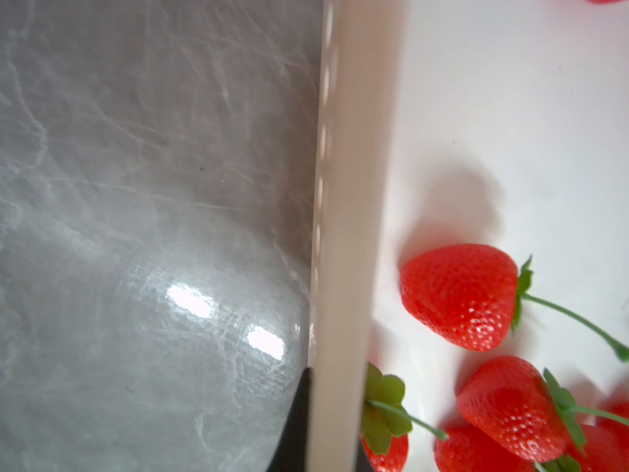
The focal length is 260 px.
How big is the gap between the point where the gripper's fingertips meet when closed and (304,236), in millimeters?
57

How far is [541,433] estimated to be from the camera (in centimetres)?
12.6

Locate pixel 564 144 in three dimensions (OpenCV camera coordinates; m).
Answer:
(0.113, -0.039, 0.114)

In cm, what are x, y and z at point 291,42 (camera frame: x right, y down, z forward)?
(-0.9, -7.1, 10.3)

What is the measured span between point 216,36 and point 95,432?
0.185 m

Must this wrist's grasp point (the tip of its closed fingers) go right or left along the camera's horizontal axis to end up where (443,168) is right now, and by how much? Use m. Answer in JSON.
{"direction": "right", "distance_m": 0.054}

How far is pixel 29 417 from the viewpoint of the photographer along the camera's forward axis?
13.3cm

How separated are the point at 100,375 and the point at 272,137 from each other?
135 mm

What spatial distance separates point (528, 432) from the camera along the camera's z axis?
5.04 inches

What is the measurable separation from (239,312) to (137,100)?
0.306 feet

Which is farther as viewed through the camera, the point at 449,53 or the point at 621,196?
the point at 621,196

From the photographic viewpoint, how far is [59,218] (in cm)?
11.0

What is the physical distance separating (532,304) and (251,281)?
0.149 meters

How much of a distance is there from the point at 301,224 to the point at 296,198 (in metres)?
0.012

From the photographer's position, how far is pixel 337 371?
0.304ft

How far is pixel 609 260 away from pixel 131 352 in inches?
9.78

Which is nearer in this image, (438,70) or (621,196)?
(438,70)

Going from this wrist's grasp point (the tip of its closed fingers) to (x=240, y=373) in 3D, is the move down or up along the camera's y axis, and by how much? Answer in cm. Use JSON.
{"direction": "down", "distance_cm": 1.9}

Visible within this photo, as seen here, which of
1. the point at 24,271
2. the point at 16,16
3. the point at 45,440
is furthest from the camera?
the point at 45,440

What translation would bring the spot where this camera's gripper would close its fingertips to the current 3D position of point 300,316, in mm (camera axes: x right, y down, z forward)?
(-10, -11, 40)

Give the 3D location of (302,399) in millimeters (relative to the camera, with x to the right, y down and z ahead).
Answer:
(-3, 44, 78)

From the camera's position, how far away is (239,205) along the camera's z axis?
118mm

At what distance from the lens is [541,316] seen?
0.142 meters

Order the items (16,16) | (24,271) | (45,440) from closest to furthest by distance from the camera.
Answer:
(16,16) → (24,271) → (45,440)

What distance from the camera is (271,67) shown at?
105 mm

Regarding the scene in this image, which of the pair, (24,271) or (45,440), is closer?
(24,271)

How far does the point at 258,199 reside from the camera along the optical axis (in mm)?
118
